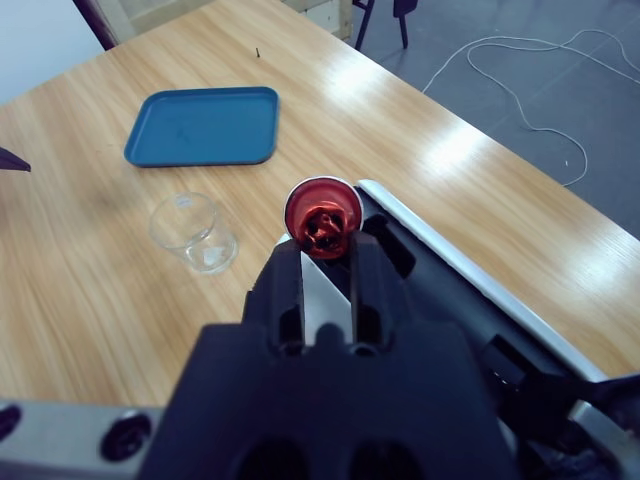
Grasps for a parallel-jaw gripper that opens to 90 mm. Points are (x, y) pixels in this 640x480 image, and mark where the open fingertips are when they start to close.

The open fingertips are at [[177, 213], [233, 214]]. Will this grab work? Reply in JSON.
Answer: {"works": true}

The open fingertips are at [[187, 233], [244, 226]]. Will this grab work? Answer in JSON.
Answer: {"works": true}

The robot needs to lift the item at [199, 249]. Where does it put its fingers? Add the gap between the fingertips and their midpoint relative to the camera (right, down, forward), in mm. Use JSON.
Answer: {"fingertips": [[164, 257], [230, 212]], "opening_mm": 90, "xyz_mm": [-152, -23, 349]}

